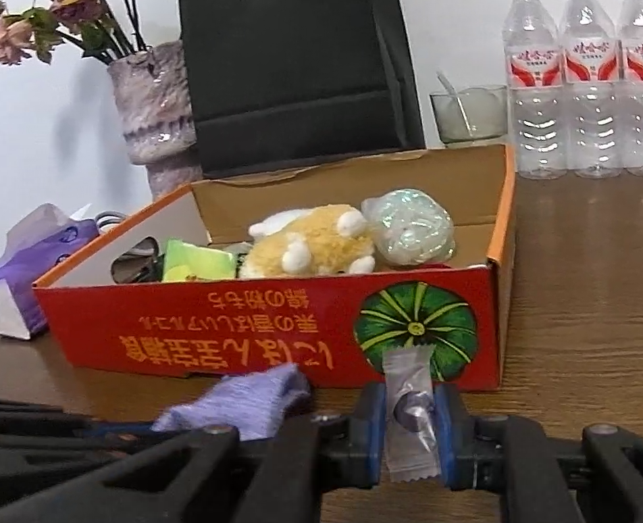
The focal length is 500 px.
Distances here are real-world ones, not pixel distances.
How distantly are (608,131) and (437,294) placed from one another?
0.391 m

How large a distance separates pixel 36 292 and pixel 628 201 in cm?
51.7

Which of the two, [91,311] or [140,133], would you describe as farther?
[140,133]

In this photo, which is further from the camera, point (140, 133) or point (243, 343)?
point (140, 133)

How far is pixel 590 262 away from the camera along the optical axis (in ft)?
1.054

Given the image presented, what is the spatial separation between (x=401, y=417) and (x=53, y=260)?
441 mm

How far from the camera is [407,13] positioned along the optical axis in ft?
1.776

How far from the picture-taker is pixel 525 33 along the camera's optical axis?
457 mm

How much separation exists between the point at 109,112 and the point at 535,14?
0.691m

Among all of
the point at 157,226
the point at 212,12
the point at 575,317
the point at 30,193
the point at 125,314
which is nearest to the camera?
the point at 575,317

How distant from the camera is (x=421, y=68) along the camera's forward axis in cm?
56.5

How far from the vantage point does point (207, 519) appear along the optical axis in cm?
7.0

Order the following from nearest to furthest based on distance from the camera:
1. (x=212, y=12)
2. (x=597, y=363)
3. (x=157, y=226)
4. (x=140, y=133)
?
(x=597, y=363)
(x=157, y=226)
(x=212, y=12)
(x=140, y=133)

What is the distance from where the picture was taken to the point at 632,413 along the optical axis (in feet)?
0.615

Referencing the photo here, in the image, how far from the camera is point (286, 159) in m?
0.561

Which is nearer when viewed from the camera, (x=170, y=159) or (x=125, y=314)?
(x=125, y=314)

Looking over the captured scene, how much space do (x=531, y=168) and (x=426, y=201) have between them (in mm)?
230

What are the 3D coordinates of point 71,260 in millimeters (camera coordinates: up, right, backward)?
(2, -204, -372)

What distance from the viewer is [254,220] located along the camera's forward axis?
505 millimetres

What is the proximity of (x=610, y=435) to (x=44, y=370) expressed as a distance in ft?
1.357

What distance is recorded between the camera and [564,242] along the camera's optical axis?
361mm

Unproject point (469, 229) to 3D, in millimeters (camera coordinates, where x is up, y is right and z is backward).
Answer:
(28, 126, -418)

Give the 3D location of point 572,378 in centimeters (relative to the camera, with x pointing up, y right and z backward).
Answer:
(-5.8, 12.3, -22.2)
